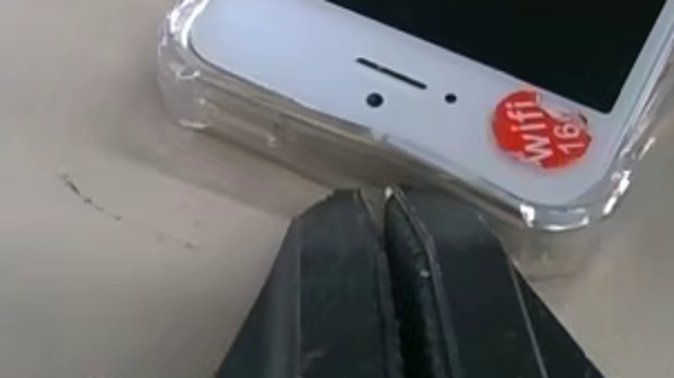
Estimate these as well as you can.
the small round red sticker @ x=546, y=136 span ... 11 mm
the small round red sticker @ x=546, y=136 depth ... 100 mm
